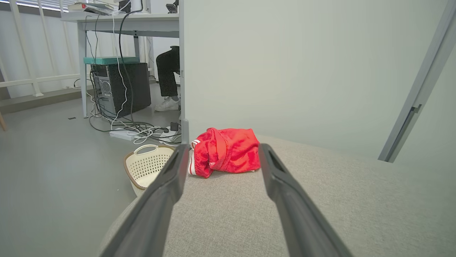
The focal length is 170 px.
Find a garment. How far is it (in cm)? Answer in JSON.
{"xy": [168, 63], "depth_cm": 171.7}
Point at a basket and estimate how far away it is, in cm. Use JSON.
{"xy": [143, 164], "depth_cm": 86.2}
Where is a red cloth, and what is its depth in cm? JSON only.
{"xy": [225, 147], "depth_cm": 37.3}
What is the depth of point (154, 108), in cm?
195.5
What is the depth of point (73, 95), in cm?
210.6
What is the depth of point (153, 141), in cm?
124.6
